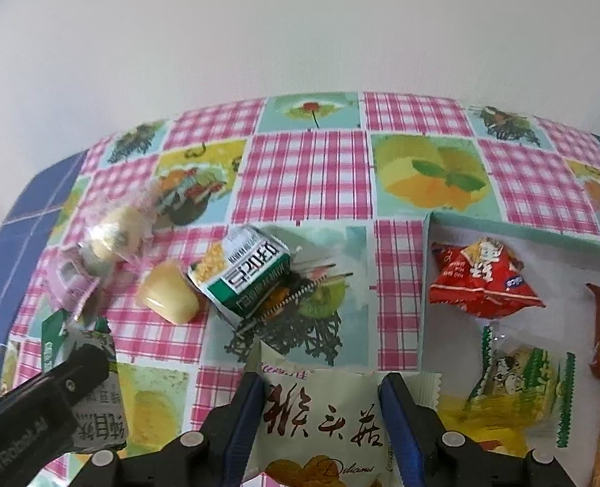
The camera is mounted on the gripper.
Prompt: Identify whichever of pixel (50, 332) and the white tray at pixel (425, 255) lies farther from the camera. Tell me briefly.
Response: The more distant is the white tray at pixel (425, 255).

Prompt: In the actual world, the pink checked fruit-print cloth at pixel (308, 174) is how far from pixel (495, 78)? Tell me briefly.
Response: About 12 inches, straight-line.

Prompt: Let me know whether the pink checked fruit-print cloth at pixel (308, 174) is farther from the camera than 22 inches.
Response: No.

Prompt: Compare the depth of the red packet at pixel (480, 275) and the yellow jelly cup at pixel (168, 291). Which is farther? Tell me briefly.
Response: That's the yellow jelly cup.

